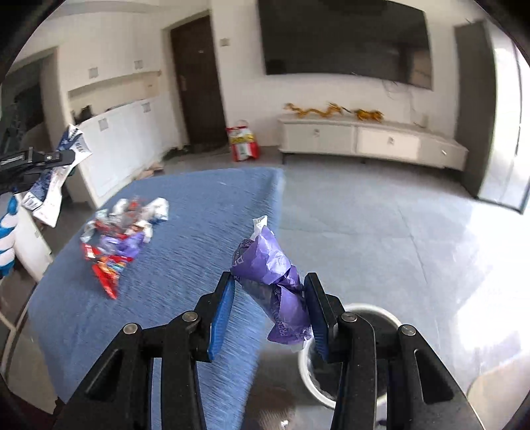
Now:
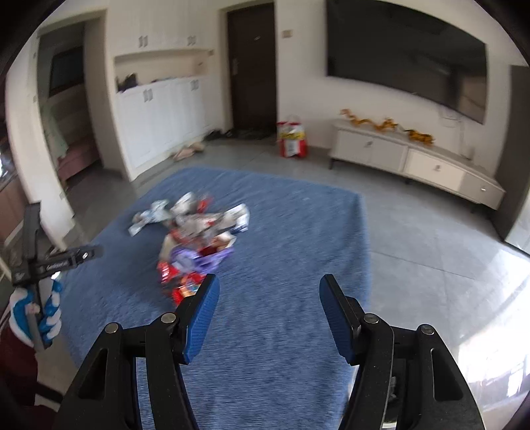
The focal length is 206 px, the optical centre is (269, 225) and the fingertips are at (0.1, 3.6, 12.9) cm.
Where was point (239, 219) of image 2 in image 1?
[159, 209]
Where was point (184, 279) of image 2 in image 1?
[104, 258]
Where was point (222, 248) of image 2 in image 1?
[137, 233]
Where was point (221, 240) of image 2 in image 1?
[138, 228]
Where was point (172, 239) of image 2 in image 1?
[101, 233]
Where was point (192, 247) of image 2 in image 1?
[114, 235]
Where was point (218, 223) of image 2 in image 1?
[138, 215]
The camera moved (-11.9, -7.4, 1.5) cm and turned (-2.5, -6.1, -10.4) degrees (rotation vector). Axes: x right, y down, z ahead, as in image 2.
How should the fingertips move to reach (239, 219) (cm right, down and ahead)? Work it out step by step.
Same point in image 1: (159, 209)
Lens distortion: too large to triangulate
Depth by eye ~ 38.4 cm
Right of the camera = (x - centre x) * depth / focal length = (239 - 269) * 38.4 / 206 = -5.6 cm
Down from the camera = (y - centre y) * depth / focal length = (219 - 225) * 38.4 / 206 = -1.1 cm
From the fingertips = (right, down, depth) - fingertips = (-5.6, -1.1, 38.4) - (0.1, 3.6, 12.9) = (-5.7, -4.7, 25.5) cm
Is that point where the fingertips would close? no
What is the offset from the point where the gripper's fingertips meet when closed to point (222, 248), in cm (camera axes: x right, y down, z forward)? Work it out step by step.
Same point in image 1: (137, 233)
Lens distortion: too large to triangulate
Depth by eye ~ 31.7 cm
Right of the camera ~ -7.3 cm
Down from the camera ~ 3.7 cm
From the fingertips = (right, down, depth) - fingertips = (-7.3, 3.7, 31.7) - (0.1, 3.6, 12.9) = (-7.4, 0.1, 18.8) cm
Is that point where the fingertips would close? no
